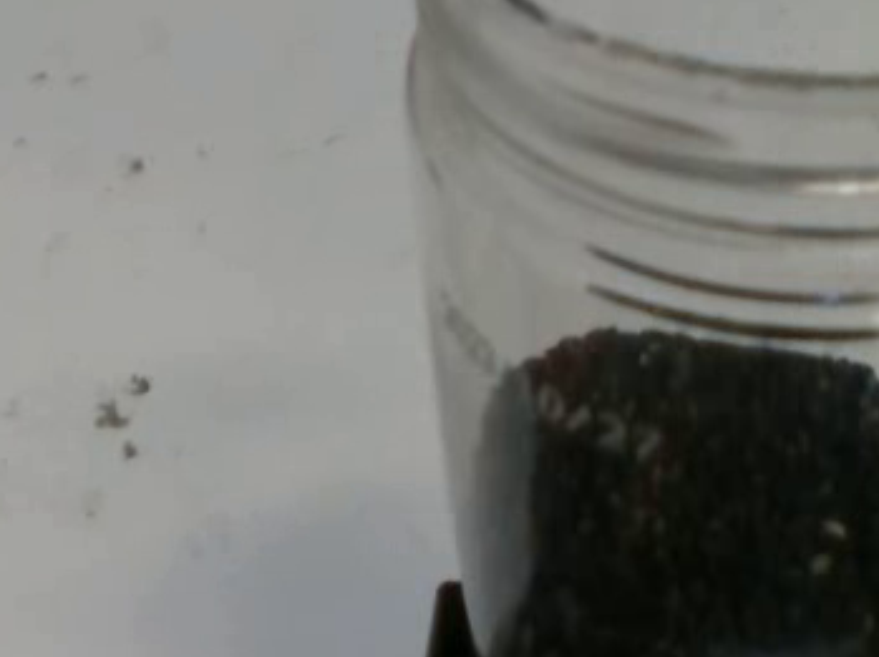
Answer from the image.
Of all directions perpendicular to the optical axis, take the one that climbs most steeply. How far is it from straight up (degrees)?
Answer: Around 43 degrees.
